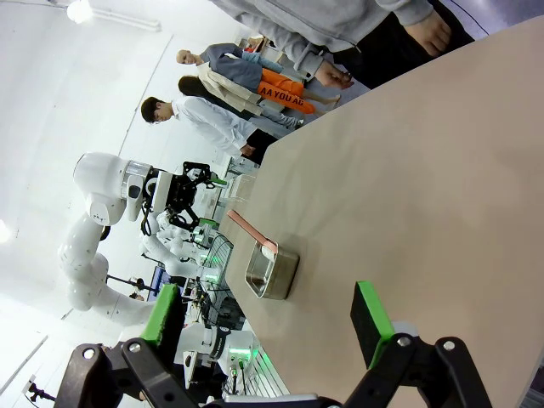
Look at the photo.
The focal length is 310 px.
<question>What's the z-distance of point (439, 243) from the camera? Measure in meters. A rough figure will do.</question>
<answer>0.31</answer>
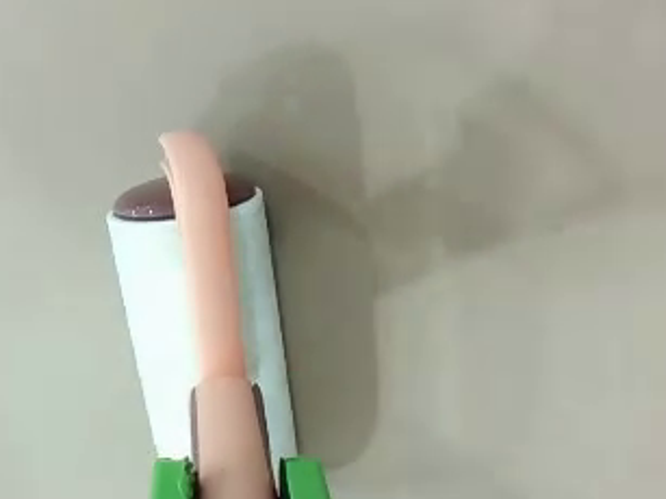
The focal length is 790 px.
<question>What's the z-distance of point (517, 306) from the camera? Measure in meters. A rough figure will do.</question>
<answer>0.21</answer>
